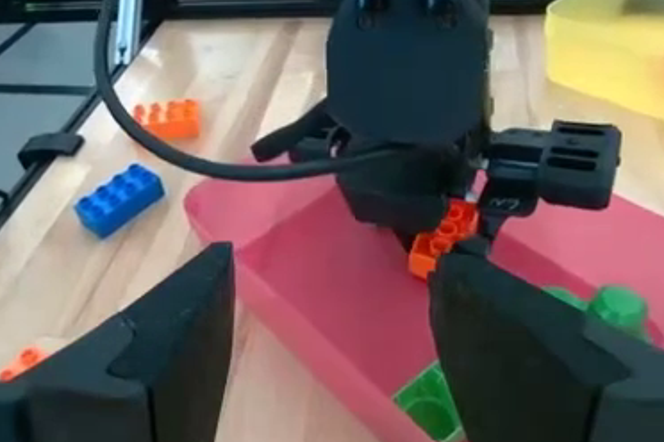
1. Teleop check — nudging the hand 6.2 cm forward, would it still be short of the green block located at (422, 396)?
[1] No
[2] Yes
[2]
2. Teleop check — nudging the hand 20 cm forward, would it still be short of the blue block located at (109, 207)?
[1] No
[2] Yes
[2]
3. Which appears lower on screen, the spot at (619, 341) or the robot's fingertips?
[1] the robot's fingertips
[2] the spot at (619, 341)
[2]
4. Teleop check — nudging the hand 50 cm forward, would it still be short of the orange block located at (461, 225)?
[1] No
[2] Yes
[1]
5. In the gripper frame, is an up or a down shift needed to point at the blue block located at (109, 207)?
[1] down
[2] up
[1]
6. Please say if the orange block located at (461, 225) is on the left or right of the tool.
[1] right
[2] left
[1]
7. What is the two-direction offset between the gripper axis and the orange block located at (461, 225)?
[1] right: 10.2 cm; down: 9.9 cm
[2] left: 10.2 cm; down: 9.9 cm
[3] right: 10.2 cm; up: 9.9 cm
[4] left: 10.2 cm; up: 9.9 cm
[1]
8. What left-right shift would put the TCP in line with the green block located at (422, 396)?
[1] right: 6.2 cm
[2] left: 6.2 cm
[1]
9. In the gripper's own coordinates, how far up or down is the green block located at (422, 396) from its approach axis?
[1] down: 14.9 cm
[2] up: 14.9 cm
[1]
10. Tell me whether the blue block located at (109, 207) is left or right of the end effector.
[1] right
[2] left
[2]
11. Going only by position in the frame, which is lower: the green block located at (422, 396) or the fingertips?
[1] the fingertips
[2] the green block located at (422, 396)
[2]
